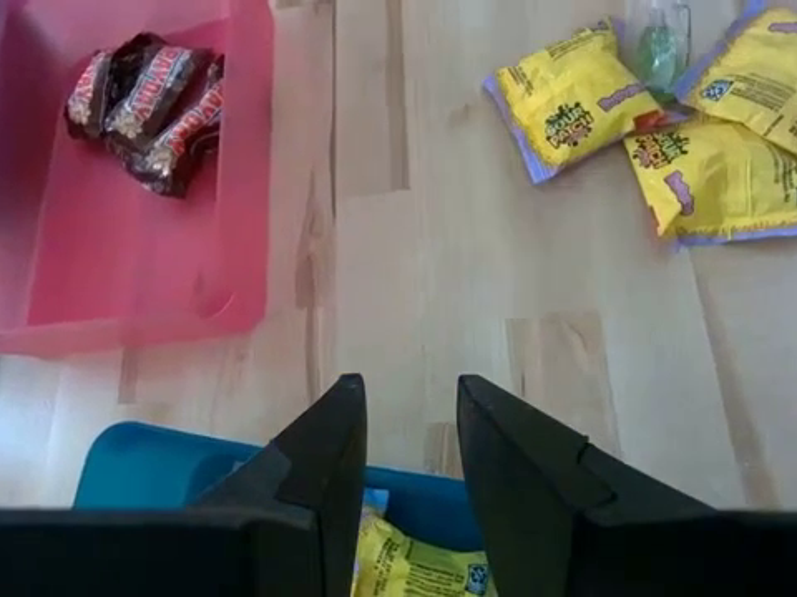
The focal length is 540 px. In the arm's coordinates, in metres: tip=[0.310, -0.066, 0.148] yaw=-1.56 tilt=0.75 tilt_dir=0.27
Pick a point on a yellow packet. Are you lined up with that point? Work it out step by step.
Yellow packet: at (412, 566)
Going straight down, the gripper lands at: (465, 461)
Error right in the picture ~ -0.022 m
Error up in the picture ~ -0.043 m
Picture right, in the arm's axes = (cos(yaw), sin(yaw)) = (cos(-1.56), sin(-1.56)) = (0.011, -1.000)
Picture up, in the arm's axes = (-sin(yaw), cos(yaw)) = (1.000, 0.011)
Move = error right * picture right + error up * picture up = -0.022 * (0.011, -1.000) + (-0.043) * (1.000, 0.011) = (-0.043, 0.022) m
New position = tip + move = (0.310, -0.066) + (-0.043, 0.022) = (0.267, -0.044) m
Distance to move = sqrt((-0.043)**2 + 0.022**2) = 0.048 m
Lined up (within 0.02 m)? 0.048 >= 0.02, so no
